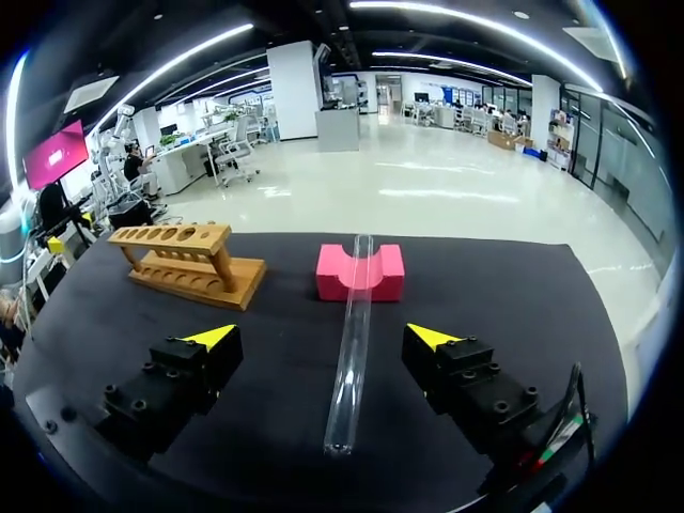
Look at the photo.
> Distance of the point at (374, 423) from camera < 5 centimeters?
no
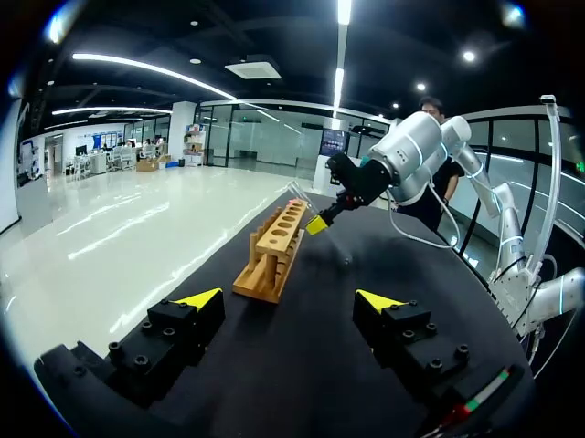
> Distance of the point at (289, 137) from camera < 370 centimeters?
no
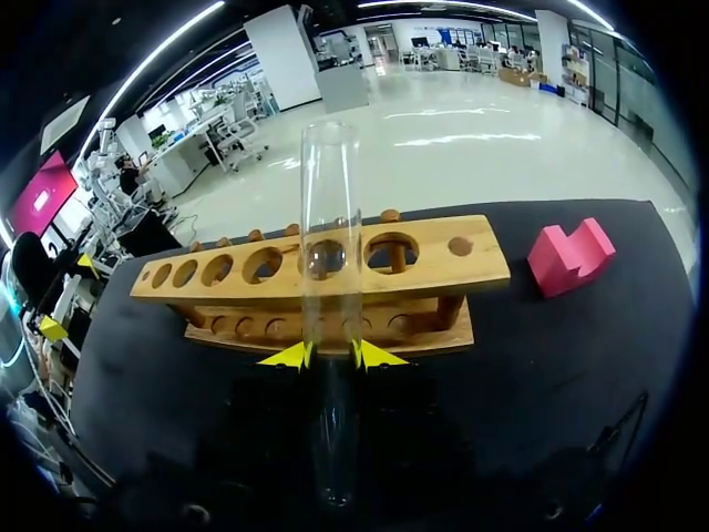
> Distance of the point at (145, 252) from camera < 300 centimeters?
yes
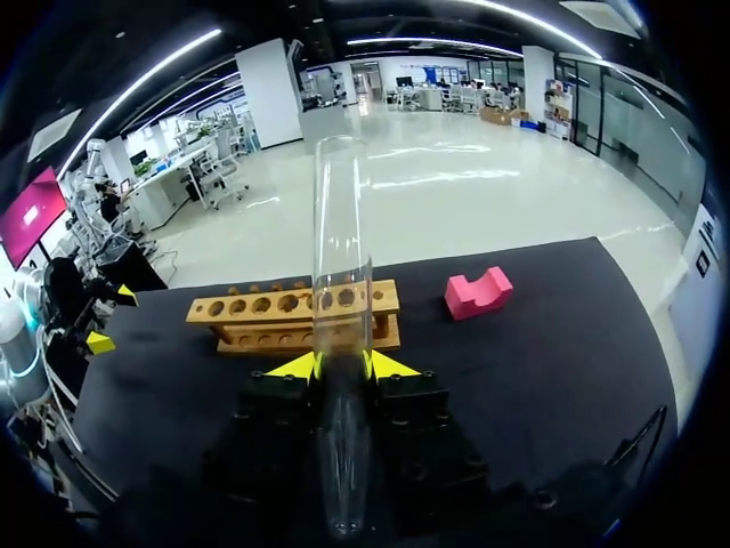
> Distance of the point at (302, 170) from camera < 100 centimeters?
no
